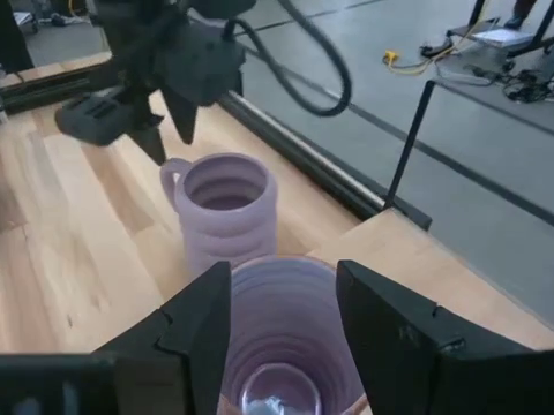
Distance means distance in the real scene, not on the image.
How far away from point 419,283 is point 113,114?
27.8 cm

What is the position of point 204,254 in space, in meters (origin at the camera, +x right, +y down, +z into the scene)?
(-0.060, 0.039, 0.305)

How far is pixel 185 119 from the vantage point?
378 mm

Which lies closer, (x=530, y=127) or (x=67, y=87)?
(x=67, y=87)

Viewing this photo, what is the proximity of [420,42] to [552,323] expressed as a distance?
2.620m

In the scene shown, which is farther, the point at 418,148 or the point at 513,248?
the point at 418,148

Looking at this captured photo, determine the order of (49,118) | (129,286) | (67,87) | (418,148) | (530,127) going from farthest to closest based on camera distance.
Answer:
(530,127) > (418,148) > (67,87) > (49,118) > (129,286)

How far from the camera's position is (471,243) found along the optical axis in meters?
1.596

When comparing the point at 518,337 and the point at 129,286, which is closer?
the point at 518,337

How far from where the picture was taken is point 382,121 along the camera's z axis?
2.295 meters

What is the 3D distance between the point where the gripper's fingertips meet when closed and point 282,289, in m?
0.102

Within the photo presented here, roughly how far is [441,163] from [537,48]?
1.653m

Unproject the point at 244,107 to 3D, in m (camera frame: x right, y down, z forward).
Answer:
(-0.053, -0.157, 0.590)

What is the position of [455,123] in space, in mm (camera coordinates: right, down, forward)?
(1051, -496, 2301)

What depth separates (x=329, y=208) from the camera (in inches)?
17.41

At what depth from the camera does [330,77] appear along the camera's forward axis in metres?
2.726

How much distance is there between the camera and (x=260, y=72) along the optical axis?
109.57 inches

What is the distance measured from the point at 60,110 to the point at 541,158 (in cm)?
236.8

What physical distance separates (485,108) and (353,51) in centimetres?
113.9

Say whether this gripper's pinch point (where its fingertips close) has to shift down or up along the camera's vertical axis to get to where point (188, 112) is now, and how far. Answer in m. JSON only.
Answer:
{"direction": "up", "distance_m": 0.115}

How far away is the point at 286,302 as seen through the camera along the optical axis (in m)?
0.213

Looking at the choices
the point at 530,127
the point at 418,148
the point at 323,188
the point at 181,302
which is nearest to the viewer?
the point at 181,302

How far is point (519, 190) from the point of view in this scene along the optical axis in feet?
6.085

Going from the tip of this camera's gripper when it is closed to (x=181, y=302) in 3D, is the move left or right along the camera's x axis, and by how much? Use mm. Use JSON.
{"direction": "left", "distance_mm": 22}

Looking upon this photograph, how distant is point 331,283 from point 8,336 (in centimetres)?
29.6

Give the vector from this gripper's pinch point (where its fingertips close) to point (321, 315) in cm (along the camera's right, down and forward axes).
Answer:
(2.2, 4.0, 10.0)

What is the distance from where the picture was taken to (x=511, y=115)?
2.377m
